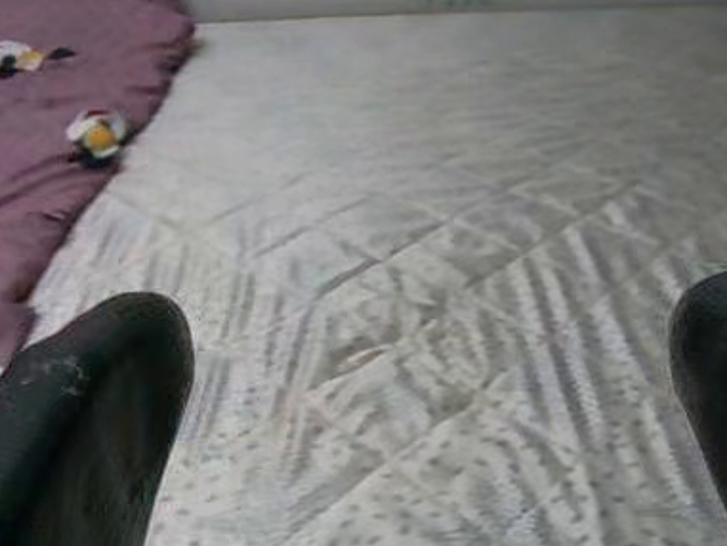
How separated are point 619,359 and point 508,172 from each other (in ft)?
1.040

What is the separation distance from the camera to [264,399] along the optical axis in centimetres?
58.6

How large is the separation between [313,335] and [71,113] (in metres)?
0.507

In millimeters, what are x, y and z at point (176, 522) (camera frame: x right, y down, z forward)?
(-120, 160, 500)

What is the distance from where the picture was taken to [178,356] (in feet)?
0.331

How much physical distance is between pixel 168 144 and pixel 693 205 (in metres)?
0.608

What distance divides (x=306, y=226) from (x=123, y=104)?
369 millimetres

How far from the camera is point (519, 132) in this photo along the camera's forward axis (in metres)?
0.938

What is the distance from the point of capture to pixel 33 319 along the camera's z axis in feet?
2.252

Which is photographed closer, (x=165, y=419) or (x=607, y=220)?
(x=165, y=419)

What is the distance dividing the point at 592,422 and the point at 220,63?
0.846 meters

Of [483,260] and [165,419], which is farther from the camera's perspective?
[483,260]

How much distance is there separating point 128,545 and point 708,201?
0.808m

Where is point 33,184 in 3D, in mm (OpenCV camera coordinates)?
(-355, -95, 850)

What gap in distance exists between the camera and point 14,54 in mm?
1125

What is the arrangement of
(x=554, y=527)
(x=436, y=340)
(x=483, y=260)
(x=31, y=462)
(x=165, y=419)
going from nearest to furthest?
1. (x=31, y=462)
2. (x=165, y=419)
3. (x=554, y=527)
4. (x=436, y=340)
5. (x=483, y=260)

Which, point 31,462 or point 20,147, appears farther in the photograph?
point 20,147

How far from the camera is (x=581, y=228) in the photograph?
76.0 centimetres

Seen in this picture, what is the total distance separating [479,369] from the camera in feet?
1.968

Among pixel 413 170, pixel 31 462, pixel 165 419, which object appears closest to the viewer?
pixel 31 462

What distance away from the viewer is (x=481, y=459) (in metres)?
0.526

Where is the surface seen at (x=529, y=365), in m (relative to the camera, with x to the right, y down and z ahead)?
(0.129, 0.072, 0.601)

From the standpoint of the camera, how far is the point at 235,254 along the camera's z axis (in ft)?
2.477
